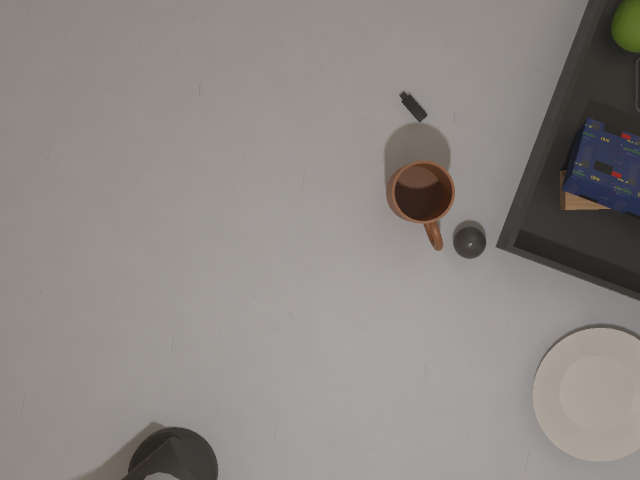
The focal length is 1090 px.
So how far is the ball at pixel 469,242 from the mug at pixel 422,196 in m?
around 0.08 m
Distance of the plug at pixel 413,106 from camera < 2 m? Yes or no?
yes
How far into the scene is the spot at pixel 108,111, counting from the camera in m?
around 1.33 m
camera to the ball at pixel 469,242 distance pls
Answer in m.
around 1.30 m
Calculate the distance from the plug at pixel 413,106 to the plate at pixel 591,394. Answer in m.
around 0.42 m
I need to know if the plate at pixel 591,394 is closer than 0.9 m to the camera. Yes or no?
no
